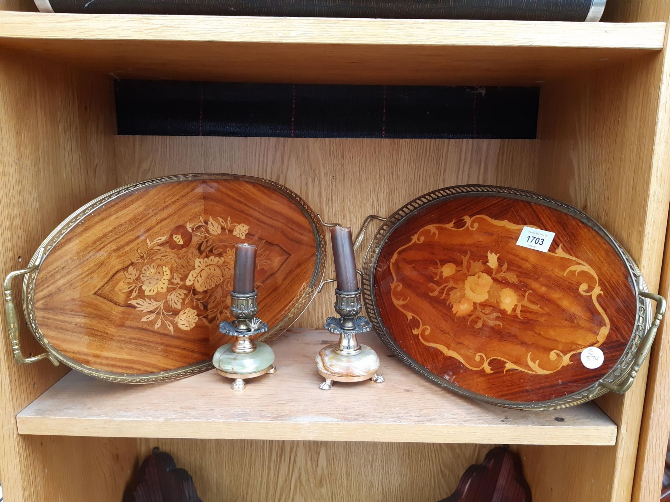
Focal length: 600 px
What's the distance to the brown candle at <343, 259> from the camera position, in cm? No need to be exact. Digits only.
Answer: 76
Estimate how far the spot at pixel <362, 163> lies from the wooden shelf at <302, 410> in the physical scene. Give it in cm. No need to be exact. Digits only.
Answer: 42
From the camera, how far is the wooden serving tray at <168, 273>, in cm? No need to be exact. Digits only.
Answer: 81
